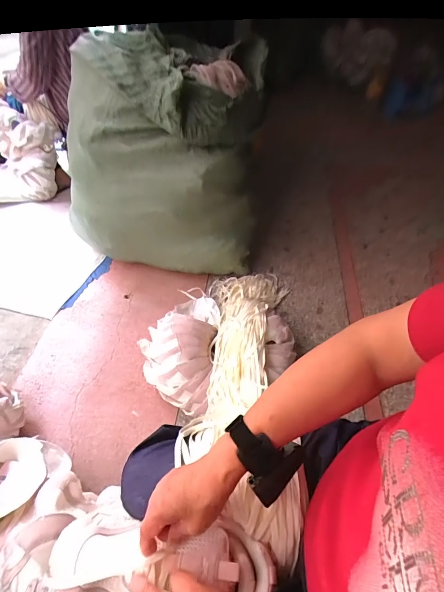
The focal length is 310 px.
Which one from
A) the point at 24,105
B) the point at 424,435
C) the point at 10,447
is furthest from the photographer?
the point at 24,105

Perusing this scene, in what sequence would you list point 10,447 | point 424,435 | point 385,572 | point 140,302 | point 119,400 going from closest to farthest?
point 424,435
point 385,572
point 10,447
point 119,400
point 140,302

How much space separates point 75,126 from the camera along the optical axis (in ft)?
3.11

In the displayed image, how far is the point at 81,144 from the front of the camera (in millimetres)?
967

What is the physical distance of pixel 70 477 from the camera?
60.9cm

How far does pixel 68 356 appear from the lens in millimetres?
1014

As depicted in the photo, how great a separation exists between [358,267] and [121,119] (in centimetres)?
103.8

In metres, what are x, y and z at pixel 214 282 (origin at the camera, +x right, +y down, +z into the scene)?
(-0.029, -0.054, 1.237)

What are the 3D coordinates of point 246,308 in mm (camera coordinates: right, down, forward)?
(79, 41, 997)

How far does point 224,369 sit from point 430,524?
0.70m

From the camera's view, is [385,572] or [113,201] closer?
[385,572]

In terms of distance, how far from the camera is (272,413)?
31.7 cm

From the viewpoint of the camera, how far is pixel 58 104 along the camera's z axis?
138.1 cm

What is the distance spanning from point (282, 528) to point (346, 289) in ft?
3.35

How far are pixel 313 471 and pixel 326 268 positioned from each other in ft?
3.57

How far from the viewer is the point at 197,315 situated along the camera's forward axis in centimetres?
111.3

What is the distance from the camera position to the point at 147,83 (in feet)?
2.87

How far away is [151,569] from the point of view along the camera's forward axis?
334 mm

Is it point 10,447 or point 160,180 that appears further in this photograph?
point 160,180

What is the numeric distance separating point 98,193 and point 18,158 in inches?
26.61

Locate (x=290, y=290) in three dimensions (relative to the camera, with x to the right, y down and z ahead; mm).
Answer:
(271, -20, 1236)

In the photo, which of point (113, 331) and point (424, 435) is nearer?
point (424, 435)

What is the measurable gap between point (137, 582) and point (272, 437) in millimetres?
197
